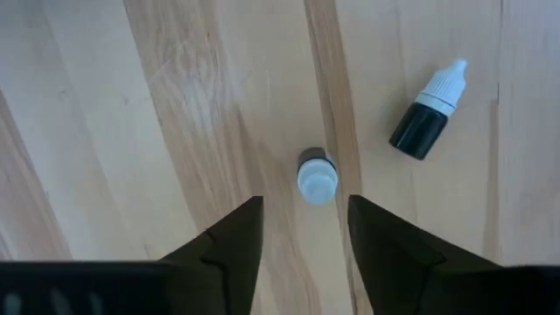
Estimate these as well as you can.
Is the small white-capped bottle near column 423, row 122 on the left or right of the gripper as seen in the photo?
right
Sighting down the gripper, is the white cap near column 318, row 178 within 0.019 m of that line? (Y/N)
Y
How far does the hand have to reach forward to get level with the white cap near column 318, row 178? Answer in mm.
17
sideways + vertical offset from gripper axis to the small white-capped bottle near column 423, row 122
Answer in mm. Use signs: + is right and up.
(56, 26)
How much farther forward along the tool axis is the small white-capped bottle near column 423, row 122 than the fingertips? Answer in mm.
35
